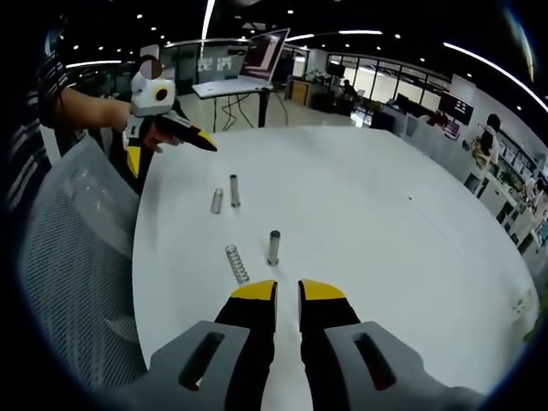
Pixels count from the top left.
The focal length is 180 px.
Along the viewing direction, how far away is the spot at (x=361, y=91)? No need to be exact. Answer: 4318mm
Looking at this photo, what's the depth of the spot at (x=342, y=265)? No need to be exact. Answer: 234mm
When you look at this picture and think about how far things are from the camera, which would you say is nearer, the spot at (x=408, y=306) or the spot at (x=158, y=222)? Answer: the spot at (x=408, y=306)
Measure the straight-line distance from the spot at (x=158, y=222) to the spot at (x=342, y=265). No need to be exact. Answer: 293mm
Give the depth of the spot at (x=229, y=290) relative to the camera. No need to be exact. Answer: 190mm
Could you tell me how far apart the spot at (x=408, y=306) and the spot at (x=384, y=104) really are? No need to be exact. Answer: 5086mm
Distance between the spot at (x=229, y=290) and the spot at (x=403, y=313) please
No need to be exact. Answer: 236mm
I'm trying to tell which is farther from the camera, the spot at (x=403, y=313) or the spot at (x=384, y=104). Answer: the spot at (x=384, y=104)
